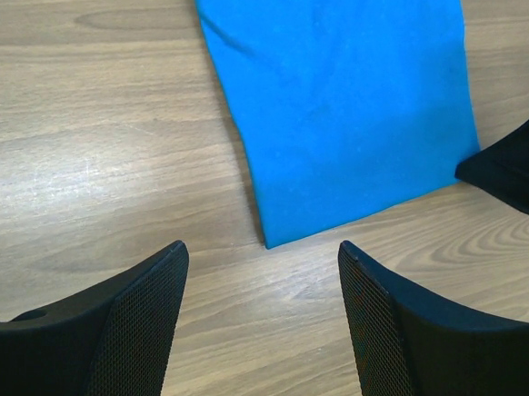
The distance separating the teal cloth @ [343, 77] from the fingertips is 171 mm.
